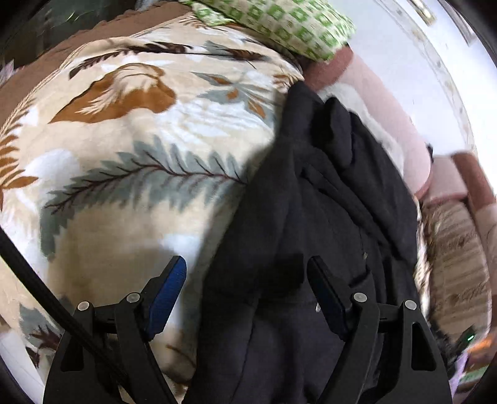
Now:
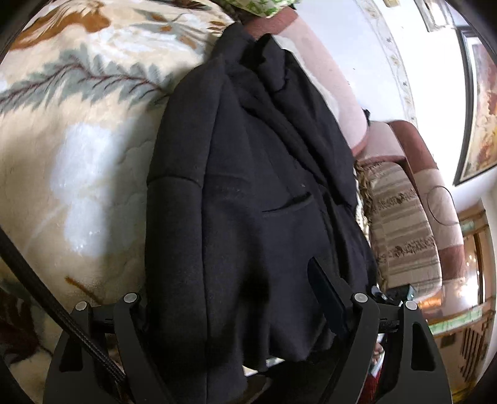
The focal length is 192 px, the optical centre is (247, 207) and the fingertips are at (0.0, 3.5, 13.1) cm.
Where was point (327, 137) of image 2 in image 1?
[392, 201]
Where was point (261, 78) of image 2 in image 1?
[330, 157]
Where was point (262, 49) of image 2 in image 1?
[330, 118]
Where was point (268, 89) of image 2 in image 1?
[337, 166]
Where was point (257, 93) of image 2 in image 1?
[326, 174]
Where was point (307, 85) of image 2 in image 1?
[373, 147]
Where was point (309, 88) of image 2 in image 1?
[375, 150]
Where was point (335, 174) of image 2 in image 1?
[397, 238]
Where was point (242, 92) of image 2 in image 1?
[313, 172]
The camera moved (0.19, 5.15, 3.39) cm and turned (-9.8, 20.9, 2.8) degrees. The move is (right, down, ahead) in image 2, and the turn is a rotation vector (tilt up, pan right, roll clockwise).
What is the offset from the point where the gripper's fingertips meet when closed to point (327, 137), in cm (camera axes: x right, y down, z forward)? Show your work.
In image 1: (392, 201)
Lens distortion: too large to triangulate
Depth ≈ 28.4 cm
Right of the camera ≈ 13.4 cm
Down from the camera ≈ -11.8 cm
Offset = (right, down, depth) - fingertips = (13.4, -11.8, 28.4) - (0.0, 3.5, 13.1) = (13.4, -15.3, 15.3) cm
Between the fingers? no
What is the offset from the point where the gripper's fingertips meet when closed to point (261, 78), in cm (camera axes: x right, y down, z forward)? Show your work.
In image 1: (330, 157)
Lens distortion: too large to triangulate
Depth ≈ 19.3 cm
Right of the camera ≈ 1.7 cm
Down from the camera ≈ -15.6 cm
Offset = (right, down, depth) - fingertips = (1.7, -15.6, 19.3) - (0.0, 3.5, 13.1) = (1.7, -19.1, 6.2) cm
Between the fingers? no
